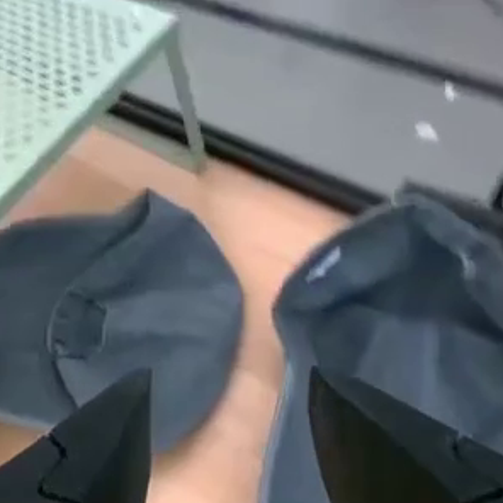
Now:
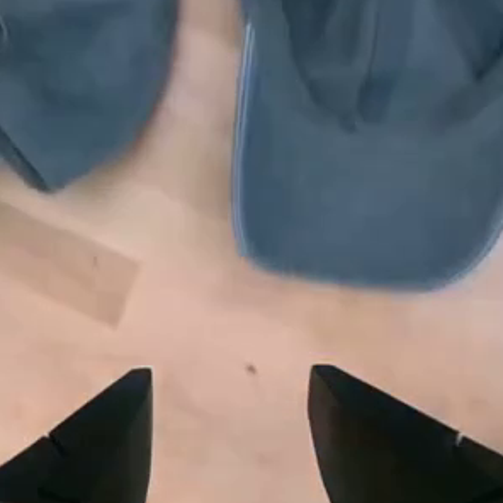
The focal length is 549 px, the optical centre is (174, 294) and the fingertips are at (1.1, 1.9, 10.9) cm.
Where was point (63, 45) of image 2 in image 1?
[144, 359]
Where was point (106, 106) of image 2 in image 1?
[165, 408]
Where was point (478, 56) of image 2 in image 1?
[476, 428]
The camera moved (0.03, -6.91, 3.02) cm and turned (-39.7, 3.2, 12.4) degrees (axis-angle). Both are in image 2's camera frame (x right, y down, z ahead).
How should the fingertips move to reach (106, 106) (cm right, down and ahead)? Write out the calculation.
In image 1: (165, 408)
Lens distortion: small
With the camera's turn undone = (165, 408) rotated by (39.7, -3.2, -12.4) degrees = (112, 9)
Shift in y = 9 − 106 = -97 px
Pixels from centre = 9 − 294 = -285 px
Depth = (focal length × move down − pixels from centre × move ahead) / shift = (549 × (-6.91) − (-285) × 3.02) / (-97) = (-3793.59 − (-860.7)) / (-97) = -2932.89 / (-97) = 30.2 cm
Right of the camera = (x − centre x) × depth / focal length = (106 − 174) × 30.2 / 549 = -3.7 cm
Down from the camera = (y − centre y) × depth / focal length = (106 − 294) × 30.2 / 549 = -10.3 cm
From the fingertips = (right, down, depth) − fingertips = (-3.7, -10.3, 30.2) − (1.1, 1.9, 10.9) = (-4.8, -12.2, 19.3) cm
Would closing now pinch that exact spot? no
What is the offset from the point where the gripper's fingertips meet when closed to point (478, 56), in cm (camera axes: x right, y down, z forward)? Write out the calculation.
In image 1: (476, 428)
Lens distortion: small
With the camera's turn undone = (476, 428) rotated by (39.7, -3.2, -12.4) degrees = (449, -45)
Shift in y = -45 − 56 = -101 px
Pixels from centre = -45 − 294 = -339 px
Depth = (focal length × move down − pixels from centre × move ahead) / shift = (549 × (-6.91) − (-339) × 3.02) / (-101) = (-3793.59 − (-1023.78)) / (-101) = -2769.81 / (-101) = 27.4 cm
Right of the camera ≈ 15.4 cm
Down from the camera ≈ -12.1 cm
From the fingertips = (right, down, depth) − fingertips = (15.4, -12.1, 27.4) − (1.1, 1.9, 10.9) = (14.3, -14.0, 16.5) cm
Would closing now pinch that exact spot? no
